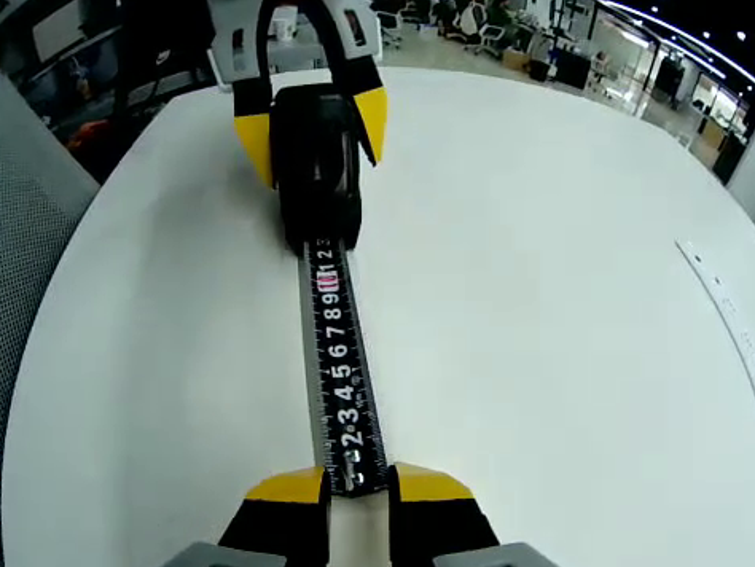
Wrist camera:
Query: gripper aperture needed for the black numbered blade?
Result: 0.021 m
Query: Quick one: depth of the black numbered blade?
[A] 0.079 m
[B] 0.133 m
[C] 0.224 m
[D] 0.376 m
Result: [B] 0.133 m
